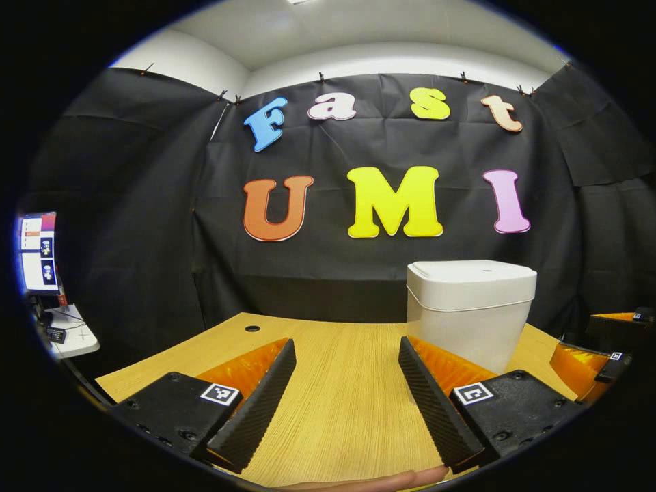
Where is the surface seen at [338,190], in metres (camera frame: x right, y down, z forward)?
(0.036, -0.234, 0.783)

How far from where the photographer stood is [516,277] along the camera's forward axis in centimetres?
20.9

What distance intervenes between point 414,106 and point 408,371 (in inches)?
41.11

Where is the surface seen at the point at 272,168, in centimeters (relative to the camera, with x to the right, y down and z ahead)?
(-23.2, -35.6, 82.0)

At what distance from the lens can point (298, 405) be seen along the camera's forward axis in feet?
0.978

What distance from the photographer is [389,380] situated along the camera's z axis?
368 millimetres

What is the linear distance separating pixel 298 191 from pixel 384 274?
0.463 metres

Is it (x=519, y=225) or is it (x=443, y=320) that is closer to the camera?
(x=443, y=320)

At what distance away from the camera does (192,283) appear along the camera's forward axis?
0.814m

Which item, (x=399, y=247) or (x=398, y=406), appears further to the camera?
(x=399, y=247)

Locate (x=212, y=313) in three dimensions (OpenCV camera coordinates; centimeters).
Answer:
(-51.5, 32.4, 82.2)

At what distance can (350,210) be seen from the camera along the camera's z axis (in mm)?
772

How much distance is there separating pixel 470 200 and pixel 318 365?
76.9 cm

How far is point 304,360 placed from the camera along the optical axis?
47.2 centimetres

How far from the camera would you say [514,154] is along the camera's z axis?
56.8 cm

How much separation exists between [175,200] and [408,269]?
36.15 inches

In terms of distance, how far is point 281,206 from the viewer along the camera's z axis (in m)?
0.800

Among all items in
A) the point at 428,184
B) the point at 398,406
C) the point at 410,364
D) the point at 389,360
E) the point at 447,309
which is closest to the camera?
the point at 410,364

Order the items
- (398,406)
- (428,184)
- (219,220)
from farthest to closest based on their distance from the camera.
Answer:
(219,220) > (428,184) > (398,406)

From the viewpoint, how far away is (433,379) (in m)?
0.080

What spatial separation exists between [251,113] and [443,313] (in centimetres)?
117.7

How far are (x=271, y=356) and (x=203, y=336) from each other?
0.618m
